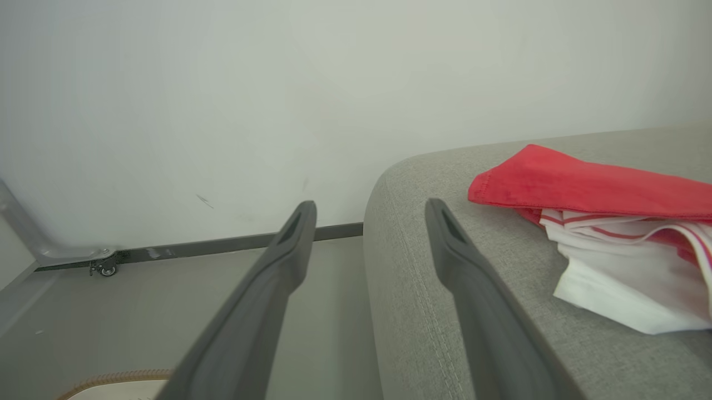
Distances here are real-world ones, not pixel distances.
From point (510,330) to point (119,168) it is 86.3 cm.
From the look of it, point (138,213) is 73.5 cm from the camera.
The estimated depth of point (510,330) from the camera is 6.1 cm.
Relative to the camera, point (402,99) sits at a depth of 63.8 cm.
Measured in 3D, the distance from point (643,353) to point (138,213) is 95.3 cm.
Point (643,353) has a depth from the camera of 14.9 cm.
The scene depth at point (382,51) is 57.8 cm.
